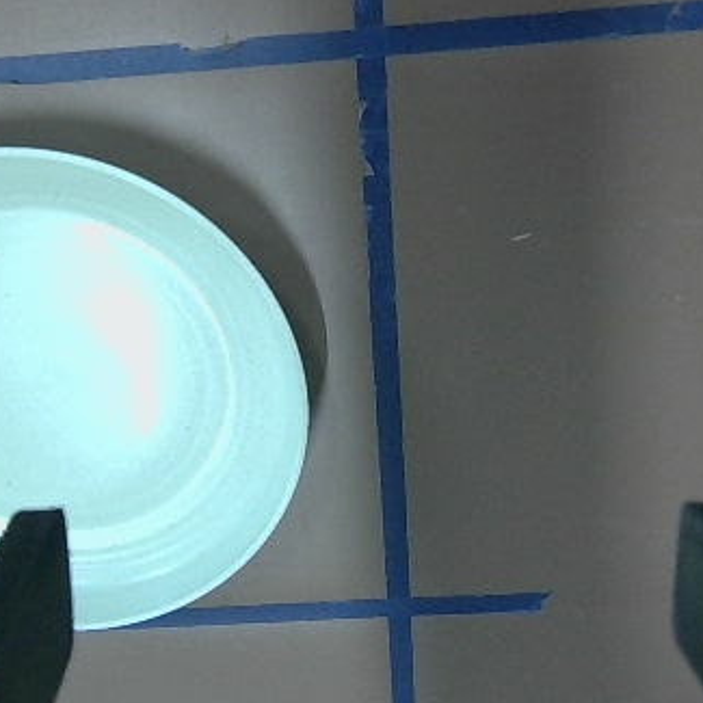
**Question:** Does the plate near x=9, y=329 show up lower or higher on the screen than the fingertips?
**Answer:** higher

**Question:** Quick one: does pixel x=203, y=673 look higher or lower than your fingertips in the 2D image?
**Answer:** lower

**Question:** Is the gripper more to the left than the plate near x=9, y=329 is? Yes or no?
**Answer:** no

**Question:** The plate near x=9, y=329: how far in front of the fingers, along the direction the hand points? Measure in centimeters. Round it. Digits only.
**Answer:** 21

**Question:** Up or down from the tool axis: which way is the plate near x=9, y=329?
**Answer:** down

